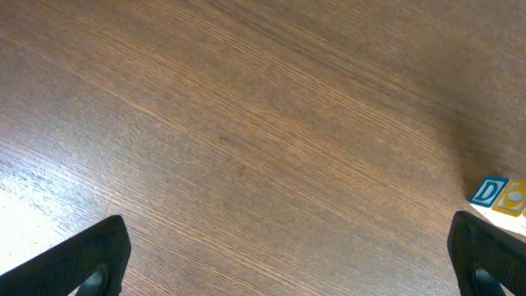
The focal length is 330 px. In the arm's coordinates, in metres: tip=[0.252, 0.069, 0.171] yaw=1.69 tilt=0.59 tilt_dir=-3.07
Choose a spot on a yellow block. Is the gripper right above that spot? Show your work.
Yellow block: at (521, 190)
Where the gripper would land: (281, 184)
Offset right in the picture ≈ 0.176 m
Offset up in the picture ≈ 0.001 m
Picture right, in the arm's axes = (cos(yaw), sin(yaw)) = (cos(1.69), sin(1.69)) = (-0.119, 0.993)
Picture up, in the arm's axes = (-sin(yaw), cos(yaw)) = (-0.993, -0.119)
Move = offset right × picture right + offset up × picture up = 0.176 × (-0.119, 0.993) + 0.001 × (-0.993, -0.119) = (-0.022, 0.175) m
Goal = tip + move = (0.252, 0.069) + (-0.022, 0.175) = (0.230, 0.244) m
Length of the move = √((-0.022)² + 0.175²) = 0.176 m
Lined up (within 0.02 m)? 0.176 ≥ 0.02, so no
